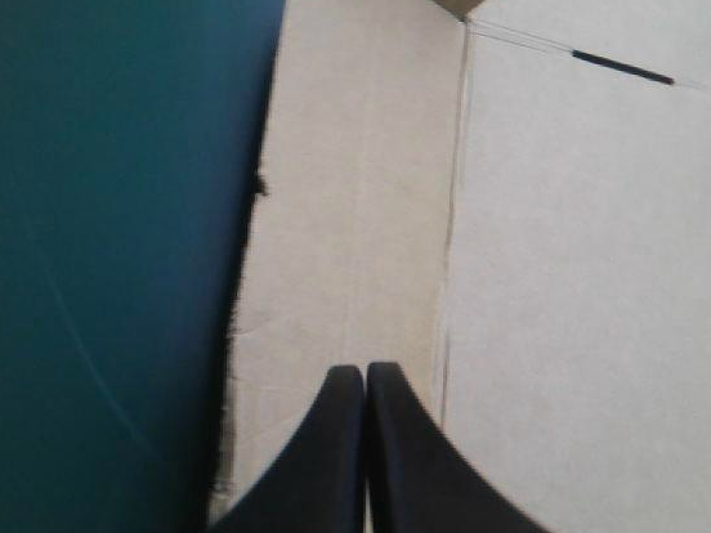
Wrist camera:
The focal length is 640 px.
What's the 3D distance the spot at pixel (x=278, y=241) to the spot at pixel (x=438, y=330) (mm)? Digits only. 77
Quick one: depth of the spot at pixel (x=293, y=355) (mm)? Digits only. 244
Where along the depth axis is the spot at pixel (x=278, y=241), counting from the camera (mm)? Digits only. 250
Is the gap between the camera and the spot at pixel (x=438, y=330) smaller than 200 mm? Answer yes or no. no
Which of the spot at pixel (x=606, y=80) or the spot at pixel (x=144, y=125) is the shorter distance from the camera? spot at pixel (x=144, y=125)
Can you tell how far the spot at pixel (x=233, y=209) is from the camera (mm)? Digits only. 247
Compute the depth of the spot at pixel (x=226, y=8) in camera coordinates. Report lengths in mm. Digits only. 253
